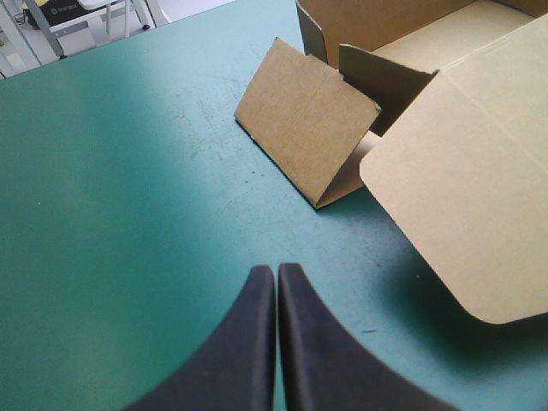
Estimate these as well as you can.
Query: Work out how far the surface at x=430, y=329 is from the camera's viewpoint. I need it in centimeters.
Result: 28.0 centimeters
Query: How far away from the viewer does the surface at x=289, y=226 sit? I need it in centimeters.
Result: 36.3 centimeters
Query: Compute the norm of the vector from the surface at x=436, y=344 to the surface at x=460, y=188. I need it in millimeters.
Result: 106 millimeters
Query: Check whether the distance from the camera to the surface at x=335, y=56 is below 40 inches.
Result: yes
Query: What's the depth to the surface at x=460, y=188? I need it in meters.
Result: 0.236 meters
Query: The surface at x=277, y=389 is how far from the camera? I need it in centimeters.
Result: 27.1 centimeters
